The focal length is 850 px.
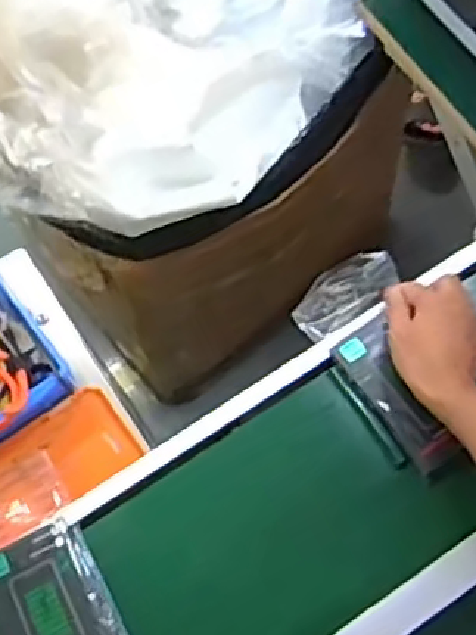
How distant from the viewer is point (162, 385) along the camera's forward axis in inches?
58.28

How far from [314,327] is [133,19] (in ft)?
1.756

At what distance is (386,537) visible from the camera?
718 millimetres

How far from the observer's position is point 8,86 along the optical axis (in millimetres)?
1079

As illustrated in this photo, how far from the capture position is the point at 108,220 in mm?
1046

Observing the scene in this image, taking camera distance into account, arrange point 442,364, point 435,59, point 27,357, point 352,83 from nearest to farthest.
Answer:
point 442,364, point 27,357, point 435,59, point 352,83

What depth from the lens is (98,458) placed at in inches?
31.06

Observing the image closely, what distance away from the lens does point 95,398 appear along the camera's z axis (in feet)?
2.637

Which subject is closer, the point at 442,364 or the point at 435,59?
the point at 442,364

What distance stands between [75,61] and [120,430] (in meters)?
0.493

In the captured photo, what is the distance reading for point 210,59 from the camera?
1108 mm

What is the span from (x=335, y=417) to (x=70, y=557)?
0.815 ft

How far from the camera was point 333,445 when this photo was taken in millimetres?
733

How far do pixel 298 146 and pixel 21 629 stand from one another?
61.1 centimetres

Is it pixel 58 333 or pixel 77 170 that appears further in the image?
pixel 77 170

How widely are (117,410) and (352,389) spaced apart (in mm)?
235

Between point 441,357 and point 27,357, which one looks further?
point 27,357

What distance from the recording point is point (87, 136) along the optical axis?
1.077m

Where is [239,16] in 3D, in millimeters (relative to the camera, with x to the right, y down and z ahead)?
(3, -396, 1148)

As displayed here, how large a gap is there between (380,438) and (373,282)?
13.5 centimetres

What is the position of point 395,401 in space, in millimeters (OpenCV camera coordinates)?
(131, 70, 692)

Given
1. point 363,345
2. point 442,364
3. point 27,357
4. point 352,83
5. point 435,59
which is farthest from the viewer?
point 352,83

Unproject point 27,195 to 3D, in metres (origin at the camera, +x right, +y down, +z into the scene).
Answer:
(-0.252, -0.145, 1.040)
